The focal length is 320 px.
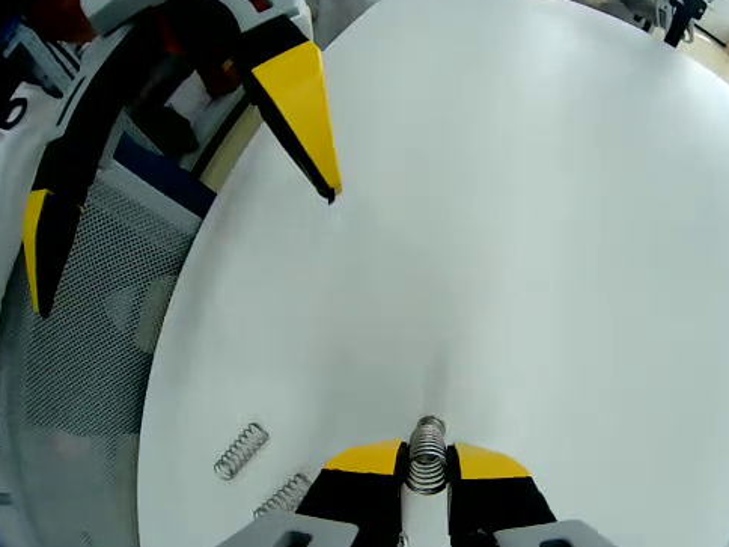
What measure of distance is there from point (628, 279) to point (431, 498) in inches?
7.86

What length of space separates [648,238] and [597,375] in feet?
0.389

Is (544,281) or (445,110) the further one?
(445,110)

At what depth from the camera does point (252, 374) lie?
0.204 meters

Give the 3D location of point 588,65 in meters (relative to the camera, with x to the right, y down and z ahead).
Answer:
(0.236, -0.246, 0.238)

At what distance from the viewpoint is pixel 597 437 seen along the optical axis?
142 millimetres

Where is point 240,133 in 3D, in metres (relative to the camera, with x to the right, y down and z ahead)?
(-0.633, -0.684, 1.388)

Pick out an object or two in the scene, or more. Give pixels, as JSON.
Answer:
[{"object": "small coiled steel-wire spring", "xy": [428, 455]}]

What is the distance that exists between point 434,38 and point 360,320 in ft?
1.039

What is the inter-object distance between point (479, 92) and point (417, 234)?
0.157 metres

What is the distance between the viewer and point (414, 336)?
189 mm

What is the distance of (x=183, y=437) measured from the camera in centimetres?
20.1

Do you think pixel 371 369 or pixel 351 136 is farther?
pixel 351 136

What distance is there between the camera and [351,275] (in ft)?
0.691

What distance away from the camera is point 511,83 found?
0.794ft

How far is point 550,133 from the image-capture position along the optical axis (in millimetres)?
216

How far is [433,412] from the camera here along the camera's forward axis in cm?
17.3

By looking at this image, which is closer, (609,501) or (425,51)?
(609,501)
